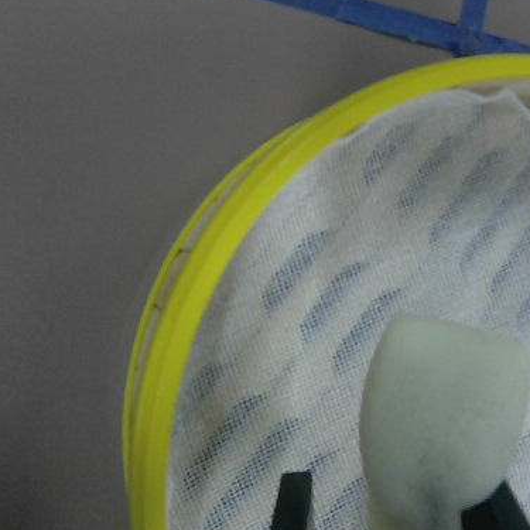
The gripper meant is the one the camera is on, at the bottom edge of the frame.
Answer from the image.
fingertips to the bun: 1 inch.
